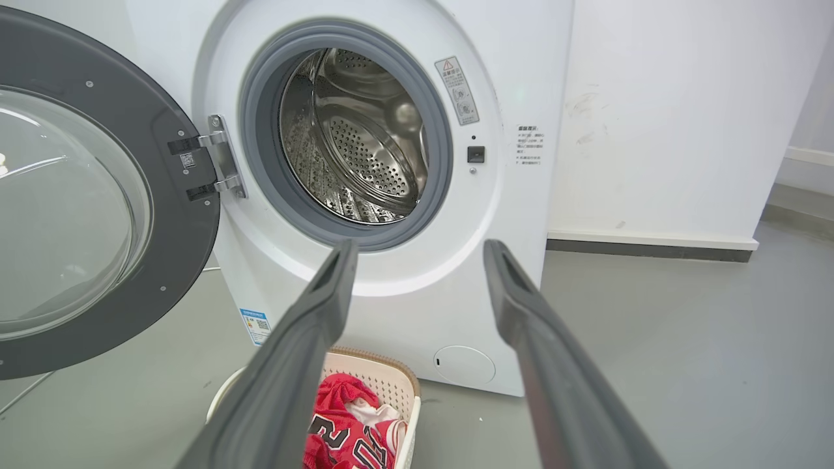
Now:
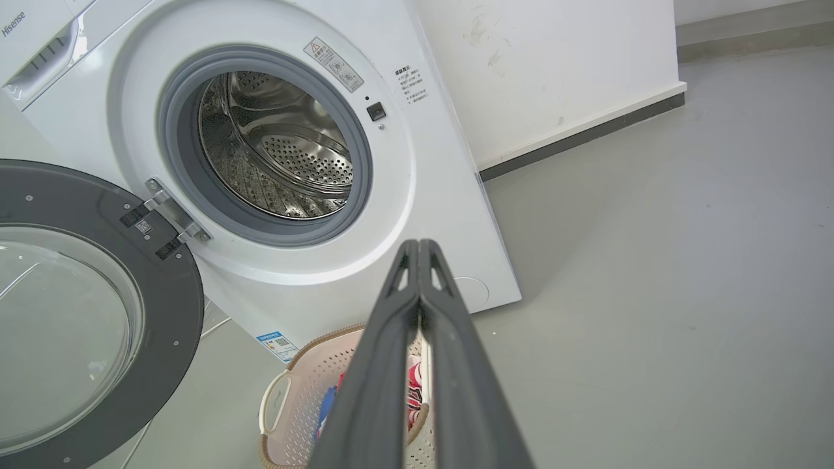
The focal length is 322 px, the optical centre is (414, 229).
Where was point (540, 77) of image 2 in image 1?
[621, 176]
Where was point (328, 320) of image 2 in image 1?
hidden
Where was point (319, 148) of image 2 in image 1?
[380, 149]
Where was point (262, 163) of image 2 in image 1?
[321, 139]
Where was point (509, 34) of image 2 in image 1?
[610, 123]
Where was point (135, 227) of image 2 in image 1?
[179, 157]
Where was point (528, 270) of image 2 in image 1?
hidden
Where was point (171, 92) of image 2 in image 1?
[280, 44]
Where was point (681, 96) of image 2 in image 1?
[748, 253]
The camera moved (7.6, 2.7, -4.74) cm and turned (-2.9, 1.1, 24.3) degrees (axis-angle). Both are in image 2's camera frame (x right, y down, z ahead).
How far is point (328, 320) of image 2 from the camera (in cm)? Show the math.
Same point in image 1: hidden, so can't triangulate
Depth by eye ≈ 70.8 cm
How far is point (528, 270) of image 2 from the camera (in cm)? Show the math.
Same point in image 1: hidden, so can't triangulate
Depth by eye ≈ 75.9 cm
